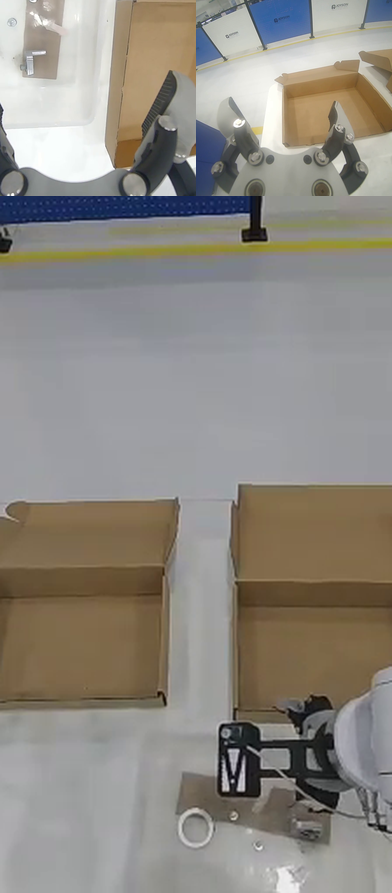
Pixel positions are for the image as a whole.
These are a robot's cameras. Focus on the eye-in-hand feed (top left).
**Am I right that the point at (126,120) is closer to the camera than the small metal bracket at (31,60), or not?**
nope

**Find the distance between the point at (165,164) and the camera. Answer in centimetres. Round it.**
8 cm

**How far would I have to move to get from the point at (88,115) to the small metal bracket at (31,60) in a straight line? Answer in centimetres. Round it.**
13 cm

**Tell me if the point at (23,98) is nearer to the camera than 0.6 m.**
yep

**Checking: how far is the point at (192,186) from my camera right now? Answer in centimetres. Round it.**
8 cm

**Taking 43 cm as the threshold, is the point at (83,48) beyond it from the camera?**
nope

